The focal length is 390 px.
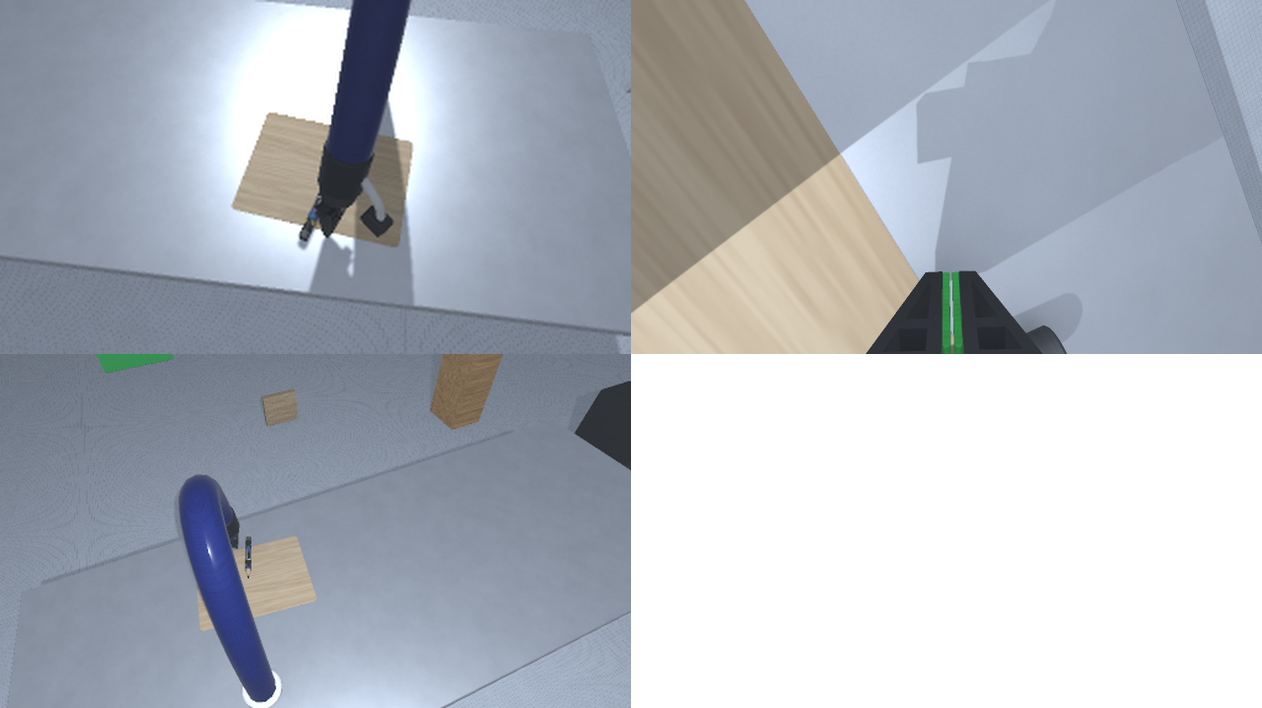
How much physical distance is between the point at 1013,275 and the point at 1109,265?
0.119 feet

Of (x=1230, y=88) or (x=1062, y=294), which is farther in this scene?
(x=1230, y=88)

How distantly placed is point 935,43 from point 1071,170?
2.22 inches

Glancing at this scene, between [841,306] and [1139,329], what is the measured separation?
0.11 metres

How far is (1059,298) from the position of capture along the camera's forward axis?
13.2cm

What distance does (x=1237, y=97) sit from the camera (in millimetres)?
1021

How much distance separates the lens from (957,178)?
0.365 feet

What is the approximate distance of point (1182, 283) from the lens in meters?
0.14

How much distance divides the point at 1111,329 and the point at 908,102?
0.11m

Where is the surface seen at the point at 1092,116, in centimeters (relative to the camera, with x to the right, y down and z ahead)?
(4.4, -1.8, 11.7)

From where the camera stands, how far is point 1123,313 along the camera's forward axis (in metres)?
0.14

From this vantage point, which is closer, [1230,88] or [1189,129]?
[1189,129]

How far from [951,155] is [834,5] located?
48 mm

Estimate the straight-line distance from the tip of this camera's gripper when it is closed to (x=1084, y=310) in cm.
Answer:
5.5

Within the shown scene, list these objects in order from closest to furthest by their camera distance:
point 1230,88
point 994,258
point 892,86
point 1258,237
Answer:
point 892,86 → point 994,258 → point 1258,237 → point 1230,88

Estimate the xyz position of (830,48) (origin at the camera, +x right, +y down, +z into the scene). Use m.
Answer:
(-0.028, -0.031, 0.094)

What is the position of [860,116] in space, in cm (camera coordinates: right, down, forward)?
(-2.2, -1.6, 10.0)

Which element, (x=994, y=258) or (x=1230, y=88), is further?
(x=1230, y=88)

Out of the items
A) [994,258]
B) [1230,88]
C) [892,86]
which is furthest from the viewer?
[1230,88]

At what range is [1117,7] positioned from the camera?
110 mm

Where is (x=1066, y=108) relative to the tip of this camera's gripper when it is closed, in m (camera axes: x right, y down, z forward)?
(0.034, -0.052, 0.002)

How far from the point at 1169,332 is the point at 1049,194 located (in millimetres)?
83

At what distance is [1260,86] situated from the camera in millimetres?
1031

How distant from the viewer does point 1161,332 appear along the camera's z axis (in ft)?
0.49

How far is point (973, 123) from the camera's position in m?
0.11
